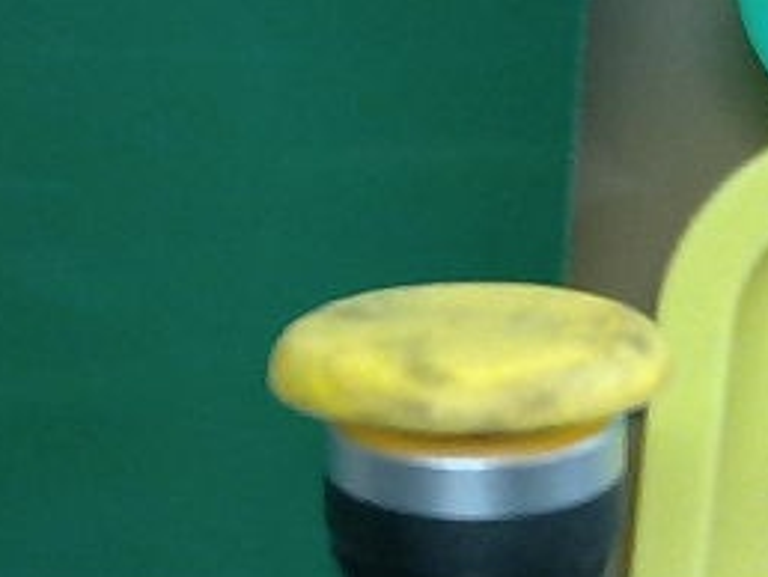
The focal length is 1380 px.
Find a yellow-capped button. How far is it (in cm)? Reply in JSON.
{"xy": [436, 358], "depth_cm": 13.1}
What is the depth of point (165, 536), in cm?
21.6
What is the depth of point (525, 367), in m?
0.129
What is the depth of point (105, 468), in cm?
21.3
